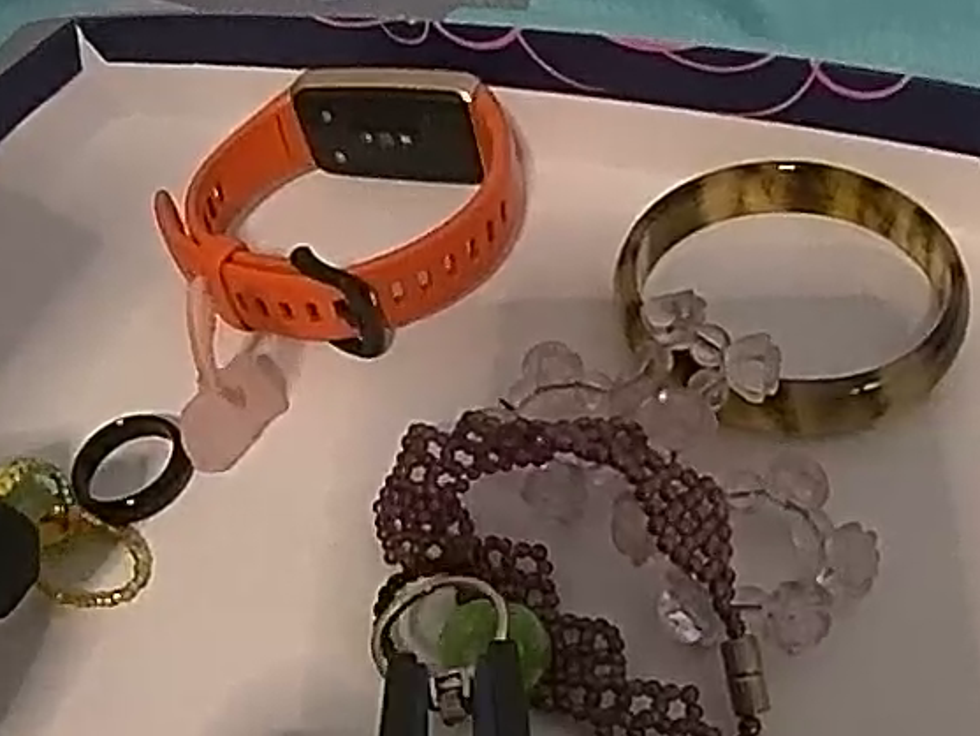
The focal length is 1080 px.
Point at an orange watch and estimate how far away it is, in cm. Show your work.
Position in the image: (430, 125)
Opposite edges: (218, 317), (495, 95)
Apparent size = √((495 - 218)² + (317 - 95)²) = 355 px
Actual size ≈ 6.7 cm
Depth = focal length · actual size / apparent size = 1080 · 6.7 / 355 = 20.4 cm
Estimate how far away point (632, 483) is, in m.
0.136
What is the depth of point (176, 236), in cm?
20.1
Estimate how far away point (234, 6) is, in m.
0.348
